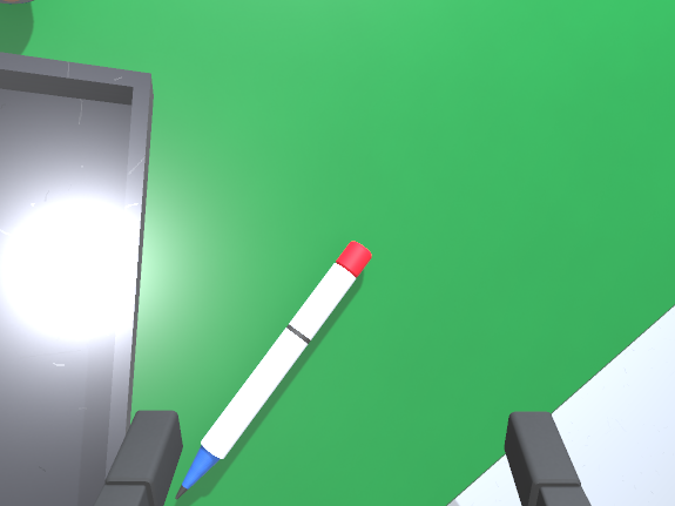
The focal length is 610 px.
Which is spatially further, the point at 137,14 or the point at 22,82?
the point at 137,14

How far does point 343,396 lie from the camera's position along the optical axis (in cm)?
24.6

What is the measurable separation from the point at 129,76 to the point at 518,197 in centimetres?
16.5

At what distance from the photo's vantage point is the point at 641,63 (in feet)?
0.922

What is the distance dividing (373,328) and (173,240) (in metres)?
0.087

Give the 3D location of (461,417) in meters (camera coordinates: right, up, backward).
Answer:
(0.053, -0.070, -0.260)

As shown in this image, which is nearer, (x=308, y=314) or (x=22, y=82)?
(x=22, y=82)

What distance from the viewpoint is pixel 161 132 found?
22.5cm

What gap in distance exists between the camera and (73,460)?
0.712ft

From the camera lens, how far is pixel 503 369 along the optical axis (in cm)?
26.5

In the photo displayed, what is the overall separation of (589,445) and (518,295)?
38.74 inches

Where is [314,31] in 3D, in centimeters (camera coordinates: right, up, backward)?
(-0.9, 8.8, -24.0)

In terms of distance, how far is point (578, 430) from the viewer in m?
1.102

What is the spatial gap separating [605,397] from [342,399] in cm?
102.0

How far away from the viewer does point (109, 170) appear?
0.715 feet

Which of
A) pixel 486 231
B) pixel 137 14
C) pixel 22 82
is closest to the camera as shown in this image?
pixel 22 82

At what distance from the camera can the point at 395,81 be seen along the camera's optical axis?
9.80 inches

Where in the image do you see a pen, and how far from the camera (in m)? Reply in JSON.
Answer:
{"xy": [277, 362], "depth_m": 0.228}
